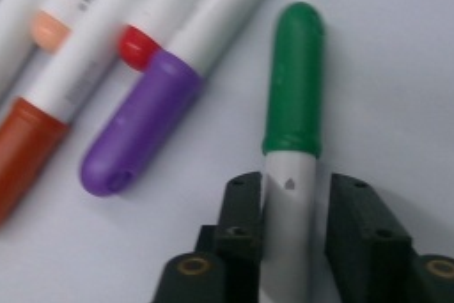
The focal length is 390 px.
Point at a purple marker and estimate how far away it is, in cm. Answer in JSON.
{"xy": [153, 107], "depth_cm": 11.5}
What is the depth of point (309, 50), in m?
0.106
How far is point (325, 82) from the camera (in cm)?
12.5
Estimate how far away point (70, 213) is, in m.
0.127
